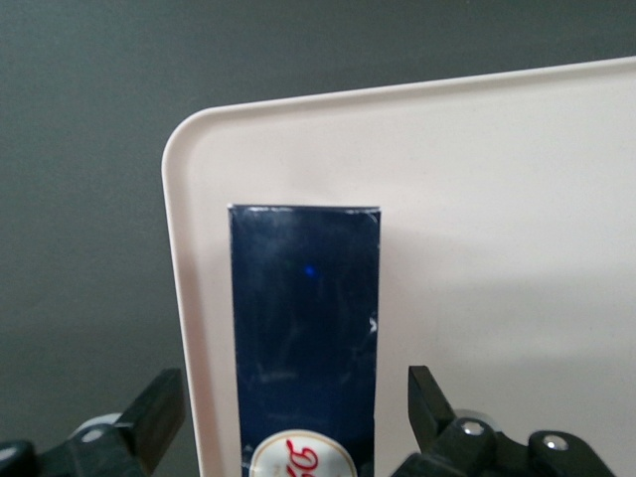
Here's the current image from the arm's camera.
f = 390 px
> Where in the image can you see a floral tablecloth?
This image doesn't seem to have a floral tablecloth in it.
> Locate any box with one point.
column 304, row 318
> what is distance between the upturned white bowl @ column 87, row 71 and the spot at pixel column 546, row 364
I can't find the upturned white bowl in this picture.
